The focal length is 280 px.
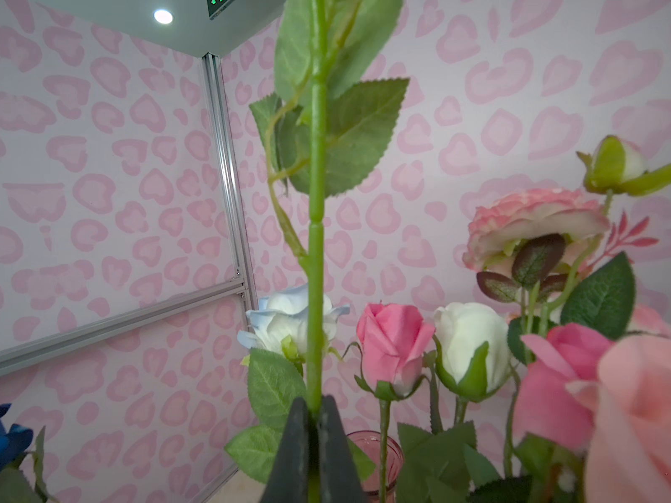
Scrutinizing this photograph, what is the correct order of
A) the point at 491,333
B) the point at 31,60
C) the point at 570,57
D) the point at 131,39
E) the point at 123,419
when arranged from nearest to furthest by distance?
1. the point at 491,333
2. the point at 570,57
3. the point at 31,60
4. the point at 123,419
5. the point at 131,39

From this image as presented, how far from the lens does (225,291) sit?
69.6 cm

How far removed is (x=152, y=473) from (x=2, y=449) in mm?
588

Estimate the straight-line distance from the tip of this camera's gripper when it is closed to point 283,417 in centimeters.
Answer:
12.7

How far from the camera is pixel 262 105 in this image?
3.38 inches

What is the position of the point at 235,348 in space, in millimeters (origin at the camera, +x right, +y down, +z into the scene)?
(-275, 247, 744)

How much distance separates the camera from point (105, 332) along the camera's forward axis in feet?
1.555

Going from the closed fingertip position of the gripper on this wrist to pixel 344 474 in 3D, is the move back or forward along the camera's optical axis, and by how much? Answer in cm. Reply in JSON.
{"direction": "back", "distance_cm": 3.1}

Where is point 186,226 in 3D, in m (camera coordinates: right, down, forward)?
(-0.360, -0.056, 0.647)

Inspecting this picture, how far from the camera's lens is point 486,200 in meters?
0.463

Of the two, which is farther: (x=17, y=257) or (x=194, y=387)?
(x=194, y=387)

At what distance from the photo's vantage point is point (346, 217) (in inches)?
23.42

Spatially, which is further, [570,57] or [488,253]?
[570,57]

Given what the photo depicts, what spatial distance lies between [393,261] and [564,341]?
1.399 ft

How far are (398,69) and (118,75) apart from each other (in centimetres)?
55.8

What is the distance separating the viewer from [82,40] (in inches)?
19.40

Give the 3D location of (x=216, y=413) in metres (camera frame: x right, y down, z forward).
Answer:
(-0.305, 0.387, 0.691)

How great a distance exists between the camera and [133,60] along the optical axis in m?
0.565

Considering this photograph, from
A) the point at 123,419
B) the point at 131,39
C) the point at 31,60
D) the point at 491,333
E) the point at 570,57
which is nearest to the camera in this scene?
the point at 491,333

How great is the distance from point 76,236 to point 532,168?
29.88 inches

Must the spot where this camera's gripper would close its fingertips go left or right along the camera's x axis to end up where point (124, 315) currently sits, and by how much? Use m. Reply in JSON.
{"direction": "left", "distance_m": 0.398}

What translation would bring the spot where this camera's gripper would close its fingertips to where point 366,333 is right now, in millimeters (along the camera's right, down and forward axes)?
(30, 0, 96)

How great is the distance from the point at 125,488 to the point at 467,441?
2.261 ft

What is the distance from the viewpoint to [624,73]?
373 millimetres

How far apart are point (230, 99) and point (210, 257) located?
389mm

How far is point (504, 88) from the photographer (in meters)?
0.434

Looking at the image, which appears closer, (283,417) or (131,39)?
(283,417)
